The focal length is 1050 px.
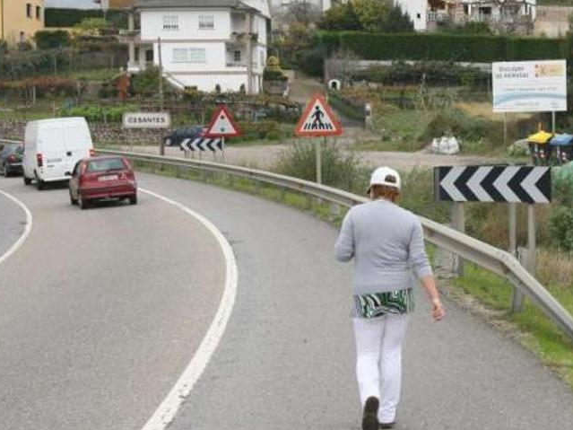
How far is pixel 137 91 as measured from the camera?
256 feet

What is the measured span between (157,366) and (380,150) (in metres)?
45.7

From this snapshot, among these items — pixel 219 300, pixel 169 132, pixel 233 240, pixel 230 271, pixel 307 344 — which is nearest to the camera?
pixel 307 344

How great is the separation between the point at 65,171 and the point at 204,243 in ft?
62.7

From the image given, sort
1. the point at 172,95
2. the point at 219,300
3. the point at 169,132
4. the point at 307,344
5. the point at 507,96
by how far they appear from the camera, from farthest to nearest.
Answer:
the point at 172,95 → the point at 169,132 → the point at 507,96 → the point at 219,300 → the point at 307,344

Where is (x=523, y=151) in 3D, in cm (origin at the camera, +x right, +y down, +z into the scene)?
(1050, -283, 4609)

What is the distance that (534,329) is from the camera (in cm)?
1016

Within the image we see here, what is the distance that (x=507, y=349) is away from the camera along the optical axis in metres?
9.37

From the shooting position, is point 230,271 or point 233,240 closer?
point 230,271

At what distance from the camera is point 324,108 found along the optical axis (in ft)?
77.3

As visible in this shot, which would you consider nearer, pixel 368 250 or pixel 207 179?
pixel 368 250

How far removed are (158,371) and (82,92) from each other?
71.4 meters

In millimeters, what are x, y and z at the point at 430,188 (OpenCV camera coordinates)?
(3003, -541, 21681)

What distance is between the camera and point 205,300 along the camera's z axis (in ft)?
41.7

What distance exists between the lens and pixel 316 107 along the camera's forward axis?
23.5 meters

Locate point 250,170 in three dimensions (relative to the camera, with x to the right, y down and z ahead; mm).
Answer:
(-1031, -1291, 30188)

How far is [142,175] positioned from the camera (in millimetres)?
42321

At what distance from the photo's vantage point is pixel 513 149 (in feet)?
153

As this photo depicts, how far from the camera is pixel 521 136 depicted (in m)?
51.9

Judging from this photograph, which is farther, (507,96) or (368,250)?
(507,96)

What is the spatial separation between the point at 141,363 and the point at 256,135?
56997 millimetres

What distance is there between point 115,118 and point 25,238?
47.4 m

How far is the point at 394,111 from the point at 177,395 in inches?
2711
